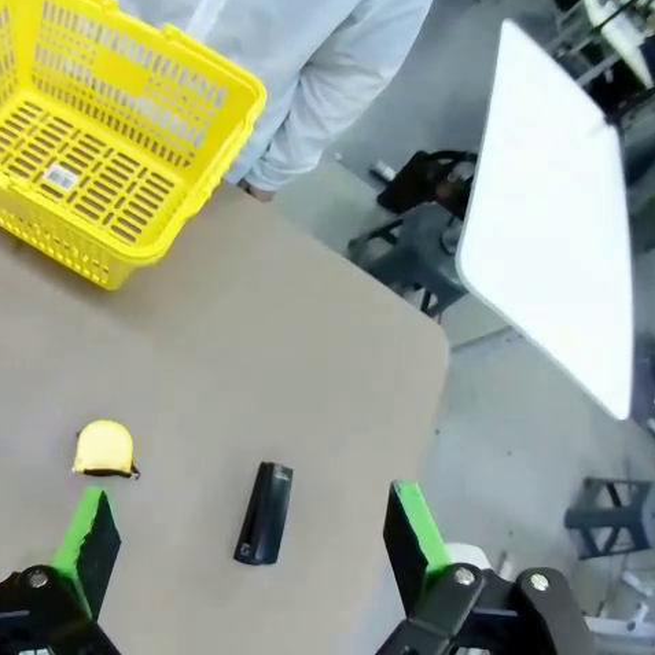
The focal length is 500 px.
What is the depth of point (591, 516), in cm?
187.9
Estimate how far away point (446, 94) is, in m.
2.486
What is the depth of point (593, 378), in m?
0.893
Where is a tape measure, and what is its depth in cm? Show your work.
Location: (105, 449)
Opposite edges: (75, 446), (132, 449)
Apparent size = sqrt((132 - 75)^2 + (449 - 446)^2) = 57 px
Physical size ≈ 5.9 cm
Depth = focal length * physical size / apparent size = 500 * 5.9 / 57 = 51.8 cm
